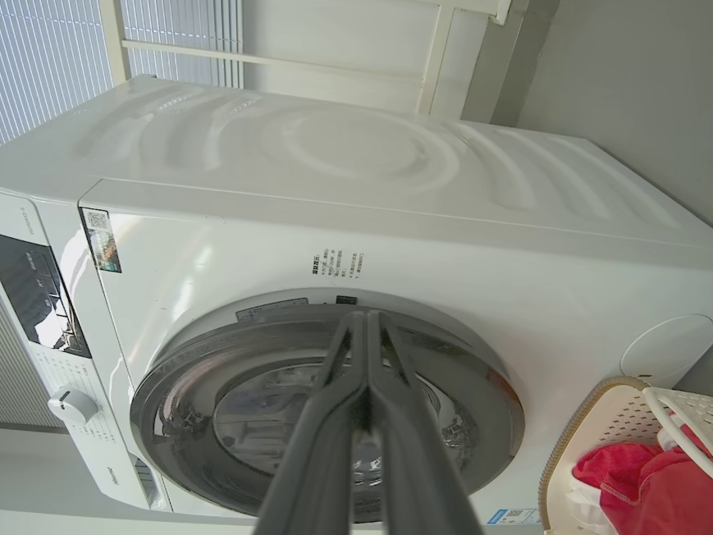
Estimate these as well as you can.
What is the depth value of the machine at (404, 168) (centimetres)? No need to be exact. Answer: about 49 cm
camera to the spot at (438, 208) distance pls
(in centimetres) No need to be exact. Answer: about 42 cm
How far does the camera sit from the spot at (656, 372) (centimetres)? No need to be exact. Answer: about 48 cm
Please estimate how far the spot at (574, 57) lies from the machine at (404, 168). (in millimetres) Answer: about 602 mm
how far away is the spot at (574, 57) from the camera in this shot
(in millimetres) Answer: about 816 mm
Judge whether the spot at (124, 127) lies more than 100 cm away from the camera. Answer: nope
